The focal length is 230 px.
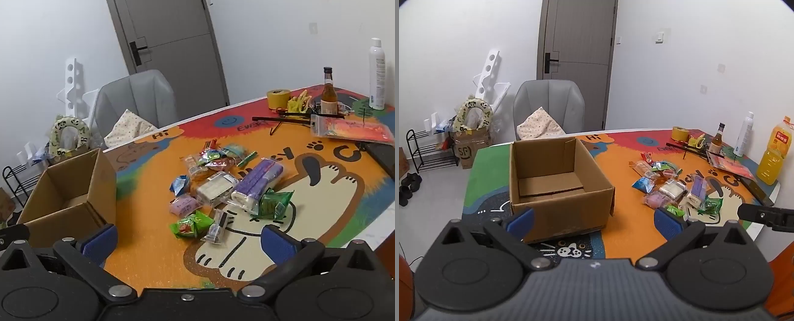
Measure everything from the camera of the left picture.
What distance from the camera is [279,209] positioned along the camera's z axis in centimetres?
30.0

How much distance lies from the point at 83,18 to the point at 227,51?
1.322 meters

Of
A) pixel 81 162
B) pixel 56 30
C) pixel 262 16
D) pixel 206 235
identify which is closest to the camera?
pixel 206 235

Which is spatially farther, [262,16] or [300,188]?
[262,16]

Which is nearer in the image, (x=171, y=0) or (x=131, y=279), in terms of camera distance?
(x=131, y=279)

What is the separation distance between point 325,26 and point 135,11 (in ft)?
5.265

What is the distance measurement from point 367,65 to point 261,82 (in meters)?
0.912

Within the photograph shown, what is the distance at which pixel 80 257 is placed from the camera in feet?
0.221

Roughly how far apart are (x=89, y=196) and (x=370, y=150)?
53.4cm

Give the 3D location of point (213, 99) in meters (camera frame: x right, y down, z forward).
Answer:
(0.155, -0.613, 2.212)

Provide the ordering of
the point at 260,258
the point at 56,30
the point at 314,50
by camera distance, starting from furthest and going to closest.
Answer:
the point at 56,30 > the point at 314,50 > the point at 260,258

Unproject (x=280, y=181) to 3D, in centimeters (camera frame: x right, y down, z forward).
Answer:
(15.0, 3.6, 38.9)

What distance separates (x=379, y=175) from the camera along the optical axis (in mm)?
327

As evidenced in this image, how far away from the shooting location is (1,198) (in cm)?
179.5

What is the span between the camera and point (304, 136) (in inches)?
19.81

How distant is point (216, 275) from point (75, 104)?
76.99 inches

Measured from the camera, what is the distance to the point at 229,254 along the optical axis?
0.943ft

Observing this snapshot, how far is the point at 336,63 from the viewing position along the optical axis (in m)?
0.775

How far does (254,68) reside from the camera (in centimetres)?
150.1

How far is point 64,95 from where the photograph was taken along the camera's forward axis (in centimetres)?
169.2

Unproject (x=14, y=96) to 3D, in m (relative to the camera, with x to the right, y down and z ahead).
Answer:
(-1.734, -0.643, 1.582)

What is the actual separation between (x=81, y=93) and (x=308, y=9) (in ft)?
6.069

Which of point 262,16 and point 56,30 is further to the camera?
point 56,30
